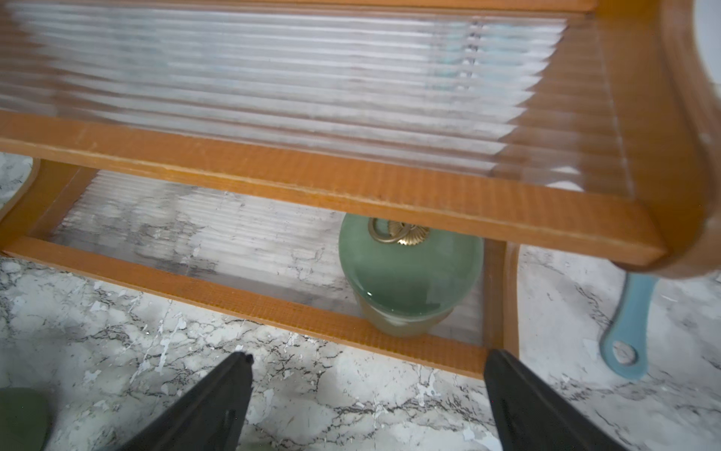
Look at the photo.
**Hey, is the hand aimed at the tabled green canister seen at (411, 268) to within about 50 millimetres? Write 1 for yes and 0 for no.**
1

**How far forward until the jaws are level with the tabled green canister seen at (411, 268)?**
Close to 4.1 centimetres.

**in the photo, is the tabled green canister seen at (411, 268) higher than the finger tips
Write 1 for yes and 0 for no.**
1.

